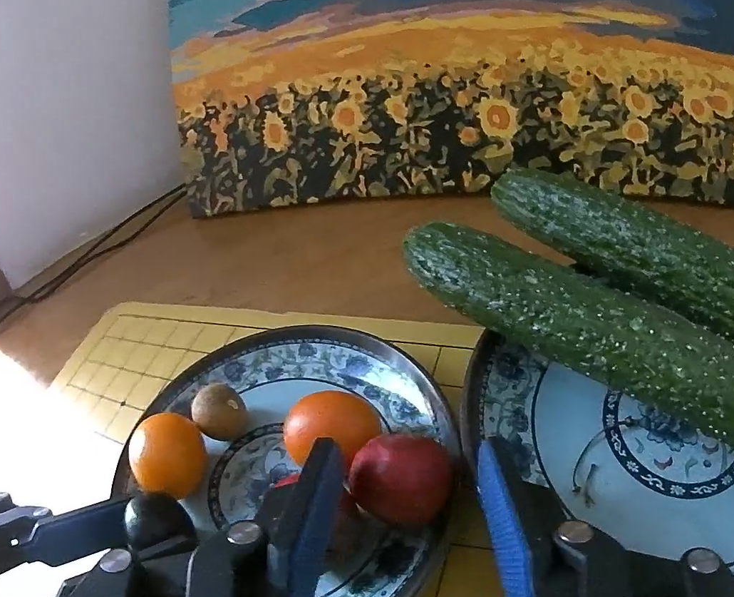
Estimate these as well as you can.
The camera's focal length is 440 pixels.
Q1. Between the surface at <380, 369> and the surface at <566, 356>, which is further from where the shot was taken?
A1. The surface at <380, 369>.

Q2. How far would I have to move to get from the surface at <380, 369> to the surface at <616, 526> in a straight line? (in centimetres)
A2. 11.1 cm.

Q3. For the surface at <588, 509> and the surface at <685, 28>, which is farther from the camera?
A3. The surface at <685, 28>.

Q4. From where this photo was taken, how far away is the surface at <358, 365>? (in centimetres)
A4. 18.9 cm.

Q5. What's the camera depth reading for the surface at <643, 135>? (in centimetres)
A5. 25.1 cm.

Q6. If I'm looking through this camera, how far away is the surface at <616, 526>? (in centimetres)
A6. 11.2 cm.

